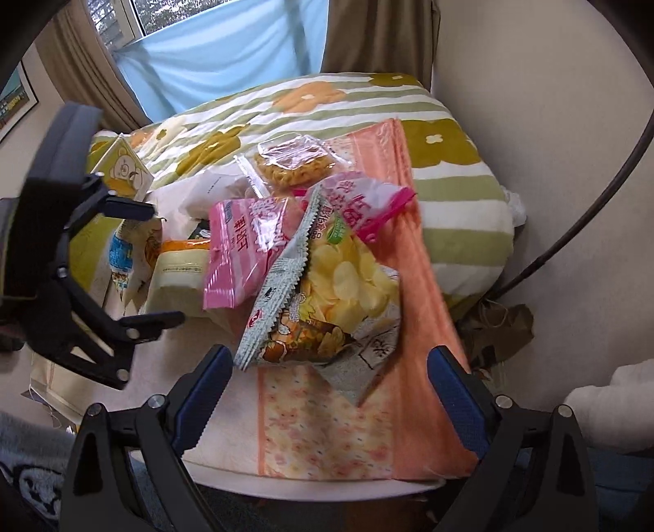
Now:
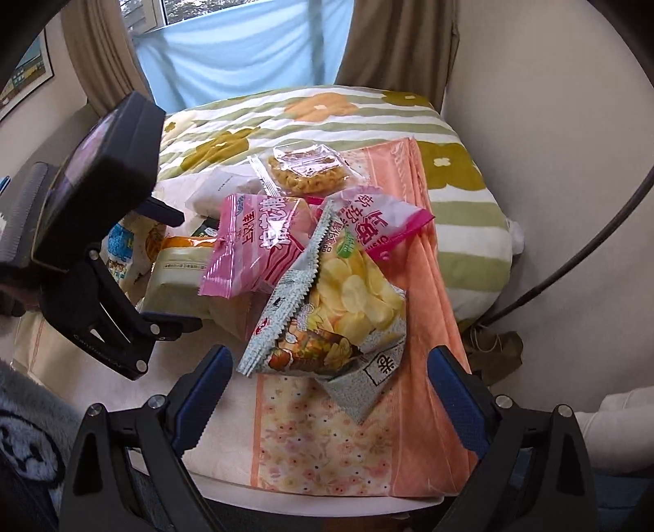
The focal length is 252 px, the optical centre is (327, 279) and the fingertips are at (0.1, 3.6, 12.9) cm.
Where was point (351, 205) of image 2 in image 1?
[333, 192]
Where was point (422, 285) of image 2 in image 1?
[409, 265]
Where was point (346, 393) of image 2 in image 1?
[342, 378]
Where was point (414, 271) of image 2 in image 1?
[400, 251]
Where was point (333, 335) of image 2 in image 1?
[325, 325]
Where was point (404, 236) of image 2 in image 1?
[388, 217]
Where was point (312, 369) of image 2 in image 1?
[306, 358]
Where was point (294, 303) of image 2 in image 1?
[285, 294]
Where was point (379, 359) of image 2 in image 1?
[373, 343]
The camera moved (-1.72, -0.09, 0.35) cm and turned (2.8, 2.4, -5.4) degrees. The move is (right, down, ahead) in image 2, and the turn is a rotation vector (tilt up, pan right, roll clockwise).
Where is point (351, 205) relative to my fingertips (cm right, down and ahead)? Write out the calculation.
Same point in image 1: (333, 192)
Lens distortion: small
Corrected for the turn = (333, 192) rotated by (-2.8, -2.4, 5.4) degrees = (330, 206)
Parallax in x = 330 - 351 = -21 px
Pixels from centre = 330 - 327 = 3 px
Depth = (focal length * move right - pixels from centre * move ahead) / parallax = (252 * (-1.72) - 3 * 0.35) / (-21) = (-433.44 - 1.05) / (-21) = -434.49 / (-21) = 20.7 cm
Right of the camera: about 2.0 cm
Down from the camera: about -6.3 cm
From the fingertips = (right, down, depth) - fingertips = (2.0, -6.3, 20.7) - (0.1, 3.6, 12.9) = (1.9, -9.9, 7.8) cm
Would the fingertips close on that exact spot? no
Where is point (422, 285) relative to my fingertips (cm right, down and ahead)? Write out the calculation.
Same point in image 1: (409, 265)
Lens distortion: too large to triangulate
Estimated depth: about 16.7 cm
Right of the camera: about 6.7 cm
Down from the camera: about 0.4 cm
From the fingertips = (right, down, depth) - fingertips = (6.7, 0.4, 16.7) - (0.1, 3.6, 12.9) = (6.6, -3.2, 3.8) cm
Would the fingertips close on that exact spot? no
